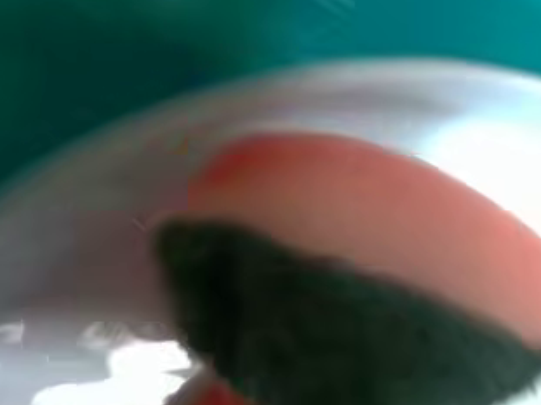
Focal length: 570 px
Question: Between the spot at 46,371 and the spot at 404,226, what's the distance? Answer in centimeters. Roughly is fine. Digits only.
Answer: 7

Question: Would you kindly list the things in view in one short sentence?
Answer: I can see a smooth pinkish-red object, a dark rough-looking object, a shiny pale dish or bowl, and a teal background.

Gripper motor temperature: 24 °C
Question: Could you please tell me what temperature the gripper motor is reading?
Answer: It reads 24 °C.

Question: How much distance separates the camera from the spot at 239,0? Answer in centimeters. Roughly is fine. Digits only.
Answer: 9

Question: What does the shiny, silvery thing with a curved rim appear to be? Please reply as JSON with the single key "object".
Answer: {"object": "dish or bowl"}

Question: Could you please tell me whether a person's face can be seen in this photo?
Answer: No, there isn't one.

